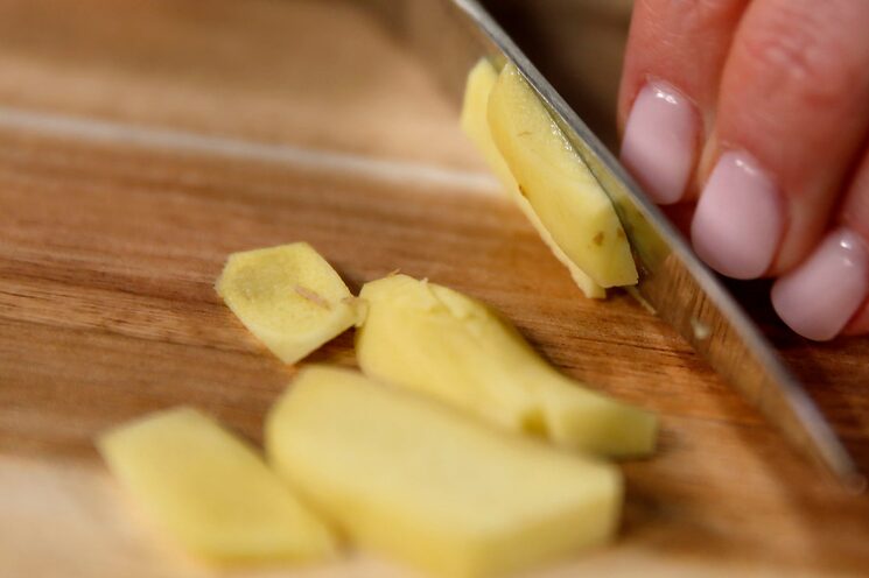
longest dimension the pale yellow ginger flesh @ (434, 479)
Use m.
approximately 0.033 meters
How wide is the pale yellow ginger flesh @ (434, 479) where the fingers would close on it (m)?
approximately 0.015 meters
